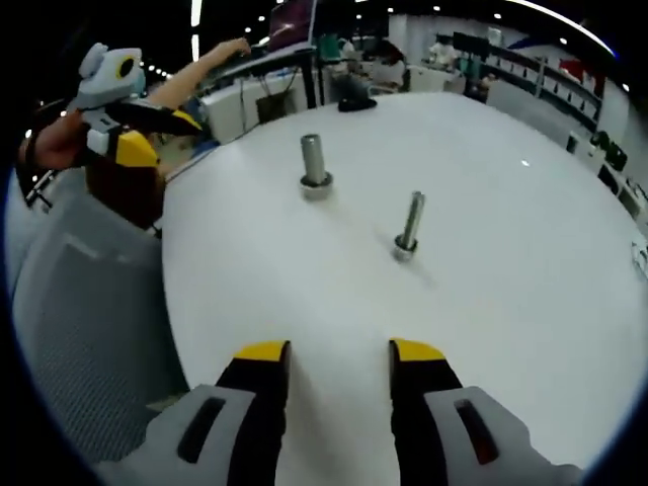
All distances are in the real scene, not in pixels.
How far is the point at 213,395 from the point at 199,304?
129mm

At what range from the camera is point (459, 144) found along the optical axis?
29.6cm

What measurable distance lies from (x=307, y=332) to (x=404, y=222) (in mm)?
128

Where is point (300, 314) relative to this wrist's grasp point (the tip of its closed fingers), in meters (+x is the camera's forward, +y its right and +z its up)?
(0.020, -0.026, 0.015)

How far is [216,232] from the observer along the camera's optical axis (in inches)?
8.28

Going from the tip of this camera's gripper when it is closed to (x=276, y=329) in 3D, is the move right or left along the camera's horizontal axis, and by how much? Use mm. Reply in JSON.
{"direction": "left", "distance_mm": 42}

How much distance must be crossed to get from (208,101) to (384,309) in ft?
7.114

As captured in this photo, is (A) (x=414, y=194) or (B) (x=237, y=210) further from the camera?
(B) (x=237, y=210)

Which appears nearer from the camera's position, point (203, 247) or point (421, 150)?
point (203, 247)

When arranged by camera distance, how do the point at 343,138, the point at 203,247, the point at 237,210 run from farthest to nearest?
the point at 343,138 > the point at 237,210 > the point at 203,247

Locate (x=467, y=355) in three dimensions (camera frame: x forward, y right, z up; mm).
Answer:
(110, 91, -72)

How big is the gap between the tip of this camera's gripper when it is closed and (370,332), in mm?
24

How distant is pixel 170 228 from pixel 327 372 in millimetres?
262

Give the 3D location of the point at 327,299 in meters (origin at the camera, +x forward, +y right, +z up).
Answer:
(0.151, -0.003, -0.037)

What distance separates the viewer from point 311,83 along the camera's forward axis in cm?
61.3

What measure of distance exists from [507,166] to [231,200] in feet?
1.409

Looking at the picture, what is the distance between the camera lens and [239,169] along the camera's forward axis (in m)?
0.293

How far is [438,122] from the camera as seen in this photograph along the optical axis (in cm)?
36.9

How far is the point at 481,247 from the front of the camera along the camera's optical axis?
0.162 m

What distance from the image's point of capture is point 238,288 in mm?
164

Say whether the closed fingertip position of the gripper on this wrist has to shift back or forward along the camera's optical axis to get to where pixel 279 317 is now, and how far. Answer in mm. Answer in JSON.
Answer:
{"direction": "forward", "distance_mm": 20}

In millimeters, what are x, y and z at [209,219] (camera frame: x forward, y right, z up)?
(226, -146, 35)

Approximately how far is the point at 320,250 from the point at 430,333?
108 millimetres

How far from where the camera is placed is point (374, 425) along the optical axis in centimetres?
9.3

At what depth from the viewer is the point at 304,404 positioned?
0.106 m

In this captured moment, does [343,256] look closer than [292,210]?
Yes

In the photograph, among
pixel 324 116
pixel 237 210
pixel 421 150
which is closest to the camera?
pixel 237 210
